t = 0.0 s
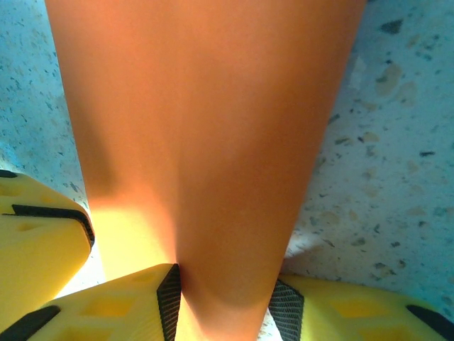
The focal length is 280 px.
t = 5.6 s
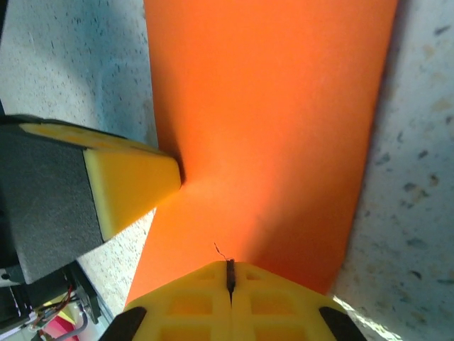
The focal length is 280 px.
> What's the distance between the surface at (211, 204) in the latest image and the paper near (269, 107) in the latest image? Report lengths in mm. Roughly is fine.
50 millimetres
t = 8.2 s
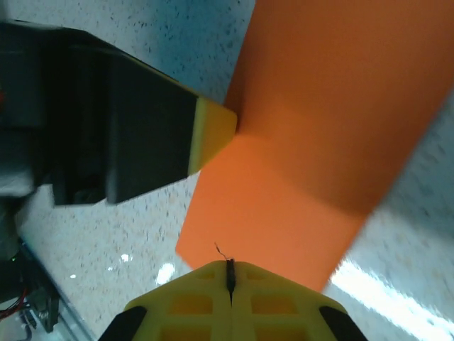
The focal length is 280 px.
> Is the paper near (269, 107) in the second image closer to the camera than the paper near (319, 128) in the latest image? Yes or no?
yes
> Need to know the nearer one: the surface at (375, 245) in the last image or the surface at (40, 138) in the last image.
the surface at (40, 138) in the last image
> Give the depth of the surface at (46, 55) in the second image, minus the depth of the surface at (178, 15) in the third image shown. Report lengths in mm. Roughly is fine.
53 millimetres
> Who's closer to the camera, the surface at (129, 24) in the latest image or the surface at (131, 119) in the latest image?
the surface at (131, 119) in the latest image
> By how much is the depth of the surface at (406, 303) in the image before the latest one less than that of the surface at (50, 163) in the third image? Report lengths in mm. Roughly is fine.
22 millimetres
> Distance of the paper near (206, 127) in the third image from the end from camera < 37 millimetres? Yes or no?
no
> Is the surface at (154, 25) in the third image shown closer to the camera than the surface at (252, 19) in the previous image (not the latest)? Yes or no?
no
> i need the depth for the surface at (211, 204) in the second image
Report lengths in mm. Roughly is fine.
115 millimetres
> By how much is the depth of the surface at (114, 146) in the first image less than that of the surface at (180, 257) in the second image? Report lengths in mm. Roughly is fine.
53 millimetres
